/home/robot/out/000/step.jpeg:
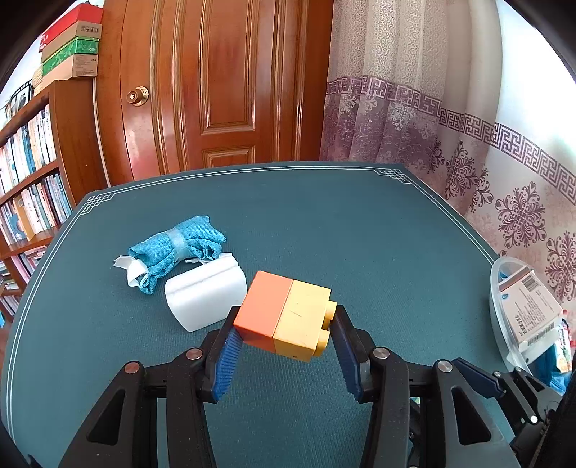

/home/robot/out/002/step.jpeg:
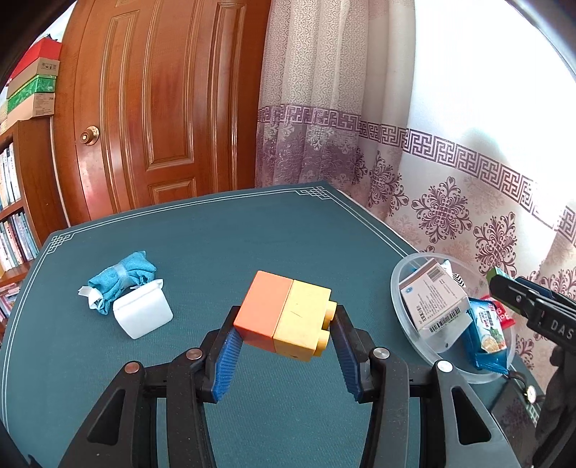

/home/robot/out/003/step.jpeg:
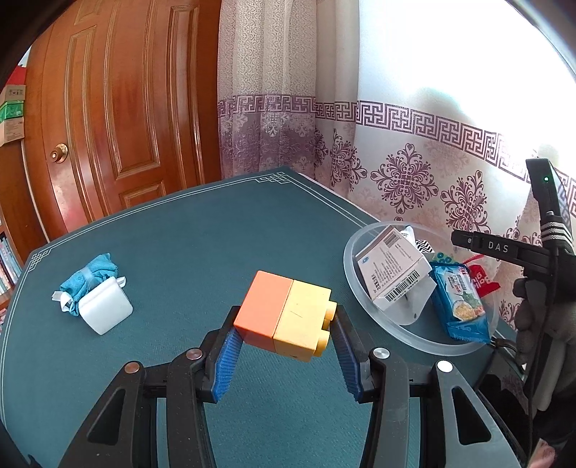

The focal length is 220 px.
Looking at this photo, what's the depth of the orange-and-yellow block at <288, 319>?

0.095 metres

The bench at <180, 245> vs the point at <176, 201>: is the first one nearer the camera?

Yes

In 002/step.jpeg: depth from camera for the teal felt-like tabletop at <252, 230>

0.375 metres

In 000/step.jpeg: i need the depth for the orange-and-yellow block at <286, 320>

0.095 metres

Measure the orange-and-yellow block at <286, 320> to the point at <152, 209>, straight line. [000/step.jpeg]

0.305 metres

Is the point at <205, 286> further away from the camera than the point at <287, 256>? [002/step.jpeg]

No

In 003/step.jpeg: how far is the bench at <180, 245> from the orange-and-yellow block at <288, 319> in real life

0.276 metres

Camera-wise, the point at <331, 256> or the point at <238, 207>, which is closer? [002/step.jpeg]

The point at <331, 256>

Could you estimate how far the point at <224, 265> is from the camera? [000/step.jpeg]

0.158 metres

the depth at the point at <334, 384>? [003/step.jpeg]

0.167 metres

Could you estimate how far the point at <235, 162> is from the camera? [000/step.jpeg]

0.740 metres

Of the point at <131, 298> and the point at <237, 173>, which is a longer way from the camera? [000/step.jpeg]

The point at <237, 173>

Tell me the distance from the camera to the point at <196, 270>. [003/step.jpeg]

0.272 metres

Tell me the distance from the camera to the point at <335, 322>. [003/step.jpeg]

0.102 metres

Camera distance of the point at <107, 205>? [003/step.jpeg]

0.622 metres

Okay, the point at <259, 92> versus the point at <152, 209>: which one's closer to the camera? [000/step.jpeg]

The point at <152, 209>

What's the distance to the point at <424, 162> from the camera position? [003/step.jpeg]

0.341 metres

